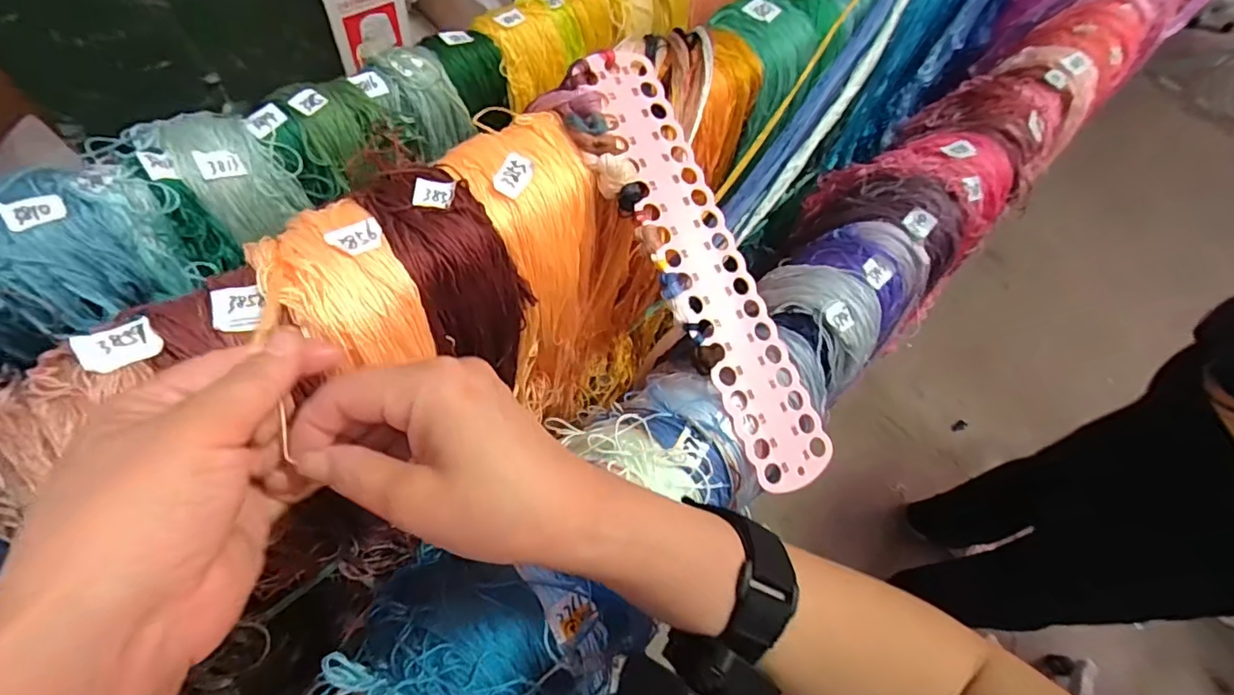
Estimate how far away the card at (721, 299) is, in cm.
34.0
